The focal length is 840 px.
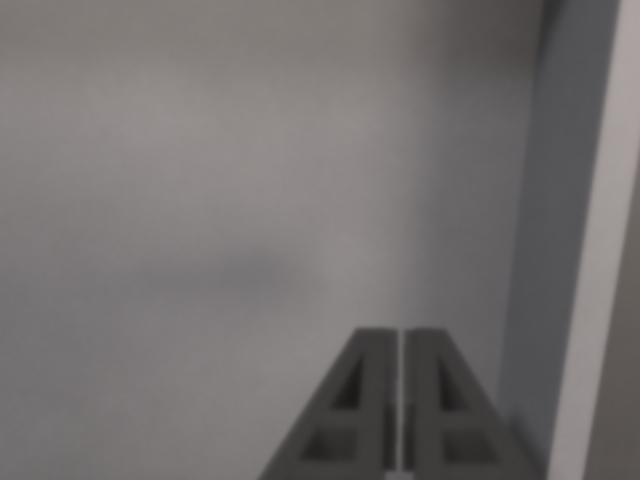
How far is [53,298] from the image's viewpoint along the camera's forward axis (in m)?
0.140

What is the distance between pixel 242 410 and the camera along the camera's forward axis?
0.150m

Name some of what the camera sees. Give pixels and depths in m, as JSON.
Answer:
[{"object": "tray", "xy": [197, 223], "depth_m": 0.136}]

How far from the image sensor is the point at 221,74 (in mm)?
127

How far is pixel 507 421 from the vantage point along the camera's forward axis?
0.144m

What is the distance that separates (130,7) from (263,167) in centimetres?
3.0

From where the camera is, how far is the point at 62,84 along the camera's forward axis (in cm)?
12.7

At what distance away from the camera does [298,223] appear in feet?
0.449

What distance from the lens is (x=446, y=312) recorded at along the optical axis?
5.70 inches

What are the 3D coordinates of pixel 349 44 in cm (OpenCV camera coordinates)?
(0.5, -2.9, 12.7)

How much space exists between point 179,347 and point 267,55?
52 millimetres

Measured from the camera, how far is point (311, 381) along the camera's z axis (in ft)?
0.486

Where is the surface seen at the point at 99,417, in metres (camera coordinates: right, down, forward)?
(-0.038, 0.031, 0.149)
